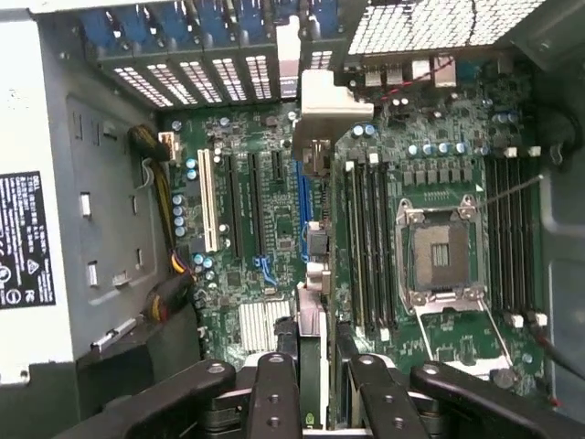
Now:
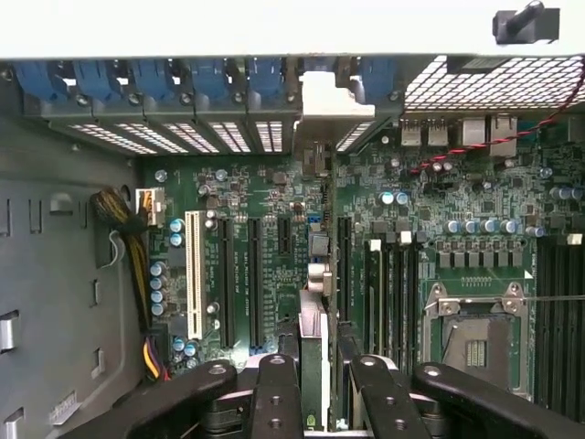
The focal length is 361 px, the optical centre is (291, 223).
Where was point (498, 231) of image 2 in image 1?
[451, 153]
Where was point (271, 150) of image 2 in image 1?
[262, 94]
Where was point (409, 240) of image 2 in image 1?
[376, 161]
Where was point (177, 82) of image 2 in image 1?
[190, 29]
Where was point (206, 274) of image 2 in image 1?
[217, 202]
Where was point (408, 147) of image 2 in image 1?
[371, 88]
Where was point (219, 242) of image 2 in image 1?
[226, 175]
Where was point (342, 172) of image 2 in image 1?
hidden
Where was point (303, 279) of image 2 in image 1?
[295, 201]
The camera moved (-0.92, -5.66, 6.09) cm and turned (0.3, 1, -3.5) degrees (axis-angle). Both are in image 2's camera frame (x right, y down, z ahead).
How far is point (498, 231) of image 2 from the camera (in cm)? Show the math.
Same point in image 1: (451, 153)
Lens distortion: small
With the camera's turn undone = (451, 153) rotated by (-0.3, -1, 3.5) degrees = (447, 165)
Disparity in y = 165 − 231 = -66 px
Pixels from centre = 165 − 223 = -58 px
Depth = (focal length × move down − pixels from centre × move ahead) ÷ disparity = (361 × (-5.66) − (-58) × 6.09) ÷ (-66) = (-2043.26 − (-353.22)) ÷ (-66) = -1690.04 ÷ (-66) = 25.6 cm
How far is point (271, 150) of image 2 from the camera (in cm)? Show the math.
Same point in image 1: (262, 94)
Lens distortion: small
With the camera's turn undone = (262, 94) rotated by (-0.3, -1, 3.5) degrees = (264, 94)
Disparity in y = 94 − 150 = -56 px
Pixels from centre = 94 − 223 = -129 px
Depth = (focal length × move down − pixels from centre × move ahead) ÷ disparity = (361 × (-5.66) − (-129) × 6.09) ÷ (-56) = (-2043.26 − (-785.61)) ÷ (-56) = -1257.65 ÷ (-56) = 22.5 cm
